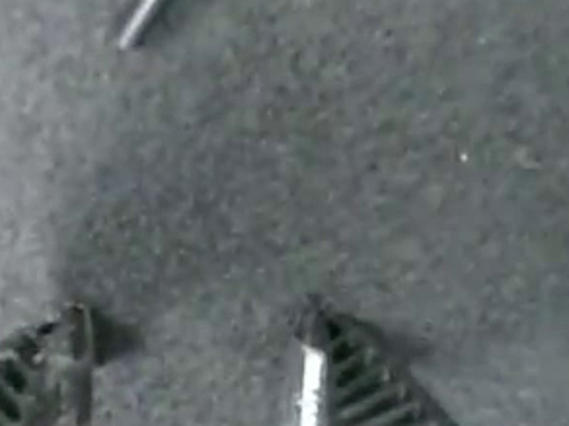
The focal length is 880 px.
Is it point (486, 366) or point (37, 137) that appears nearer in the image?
point (37, 137)

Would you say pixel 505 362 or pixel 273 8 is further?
pixel 505 362

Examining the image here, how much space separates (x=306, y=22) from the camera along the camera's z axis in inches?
4.21

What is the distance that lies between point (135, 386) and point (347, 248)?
0.118 feet

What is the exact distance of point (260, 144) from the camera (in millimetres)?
112

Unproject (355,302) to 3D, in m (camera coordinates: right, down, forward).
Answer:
(0.009, 0.012, 0.123)

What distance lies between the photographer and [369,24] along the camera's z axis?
10.8cm

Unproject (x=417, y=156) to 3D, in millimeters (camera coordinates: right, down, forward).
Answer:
(17, -7, 115)

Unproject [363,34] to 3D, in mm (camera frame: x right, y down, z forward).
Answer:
(9, -21, 108)

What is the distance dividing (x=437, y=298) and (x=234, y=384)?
0.099 feet

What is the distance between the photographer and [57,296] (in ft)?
0.385

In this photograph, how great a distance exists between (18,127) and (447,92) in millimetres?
53

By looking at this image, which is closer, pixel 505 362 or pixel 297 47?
pixel 297 47

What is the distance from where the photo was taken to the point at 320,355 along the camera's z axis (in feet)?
0.370

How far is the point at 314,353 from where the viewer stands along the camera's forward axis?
0.374ft

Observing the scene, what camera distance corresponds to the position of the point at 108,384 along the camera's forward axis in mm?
124

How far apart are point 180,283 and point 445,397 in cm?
4.2

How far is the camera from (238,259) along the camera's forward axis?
118 mm

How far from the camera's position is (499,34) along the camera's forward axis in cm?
11.0
